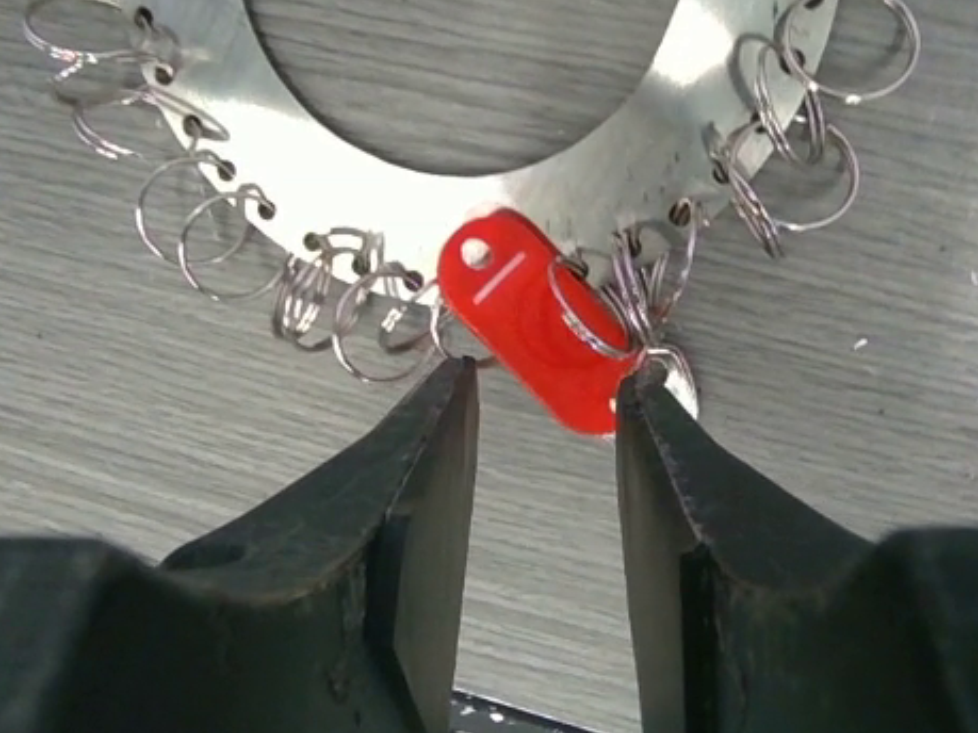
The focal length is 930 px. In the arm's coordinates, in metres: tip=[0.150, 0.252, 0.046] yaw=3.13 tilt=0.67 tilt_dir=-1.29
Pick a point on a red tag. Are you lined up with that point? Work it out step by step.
Red tag: at (501, 258)
Where the gripper would land if lowered straight down: (572, 349)
Offset right in the image: about -0.013 m
Offset up in the image: about 0.016 m
Image right, in the arm's axes = (cos(yaw), sin(yaw)) = (cos(3.13), sin(3.13)) = (-1.000, 0.012)
Image up, in the arm's axes = (-sin(yaw), cos(yaw)) = (-0.012, -1.000)
Move = offset right * image right + offset up * image up = -0.013 * (-1.000, 0.012) + 0.016 * (-0.012, -1.000) = (0.013, -0.016) m
Target = tip + move = (0.150, 0.252) + (0.013, -0.016) = (0.163, 0.236) m
Length of the move = sqrt(0.013^2 + (-0.016)^2) = 0.021 m
Lined up (within 0.02 m)? 0.021 >= 0.02, so no
